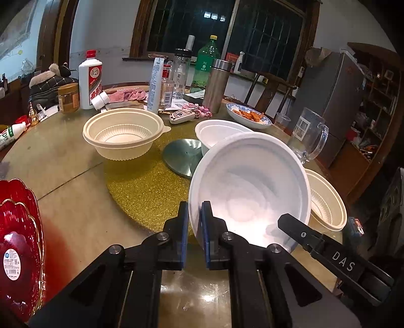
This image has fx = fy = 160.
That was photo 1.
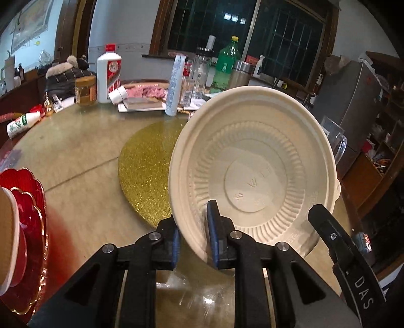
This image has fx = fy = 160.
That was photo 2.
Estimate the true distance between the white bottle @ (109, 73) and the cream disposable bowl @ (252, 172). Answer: 0.448 metres
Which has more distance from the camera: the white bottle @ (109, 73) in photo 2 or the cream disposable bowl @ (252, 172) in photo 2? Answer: the white bottle
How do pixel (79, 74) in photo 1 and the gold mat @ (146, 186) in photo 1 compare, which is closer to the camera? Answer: the gold mat @ (146, 186) in photo 1
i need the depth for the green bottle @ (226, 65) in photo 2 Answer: 0.573 metres
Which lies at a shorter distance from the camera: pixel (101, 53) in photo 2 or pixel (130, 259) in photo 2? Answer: pixel (130, 259) in photo 2
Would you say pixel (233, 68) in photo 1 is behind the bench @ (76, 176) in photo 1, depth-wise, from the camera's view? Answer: yes
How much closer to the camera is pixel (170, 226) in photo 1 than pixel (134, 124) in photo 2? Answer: 0.282 metres
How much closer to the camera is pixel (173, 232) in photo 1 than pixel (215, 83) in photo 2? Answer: 0.572 metres
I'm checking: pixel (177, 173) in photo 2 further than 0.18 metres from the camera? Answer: no
